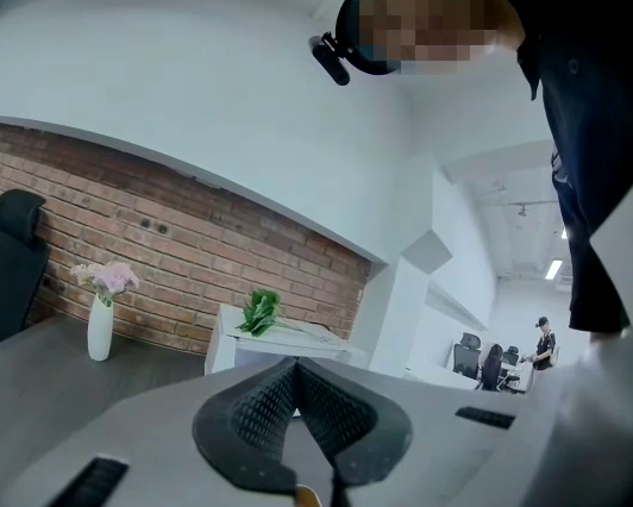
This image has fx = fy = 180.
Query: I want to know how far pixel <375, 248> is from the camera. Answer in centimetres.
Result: 92.1 centimetres.
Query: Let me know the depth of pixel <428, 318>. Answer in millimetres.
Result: 1627 millimetres.
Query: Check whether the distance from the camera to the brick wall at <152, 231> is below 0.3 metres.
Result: Nope.
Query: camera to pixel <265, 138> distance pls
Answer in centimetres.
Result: 62.0 centimetres.
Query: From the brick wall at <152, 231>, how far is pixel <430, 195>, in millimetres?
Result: 1294 millimetres.
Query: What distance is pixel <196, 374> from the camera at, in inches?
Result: 17.3 inches.
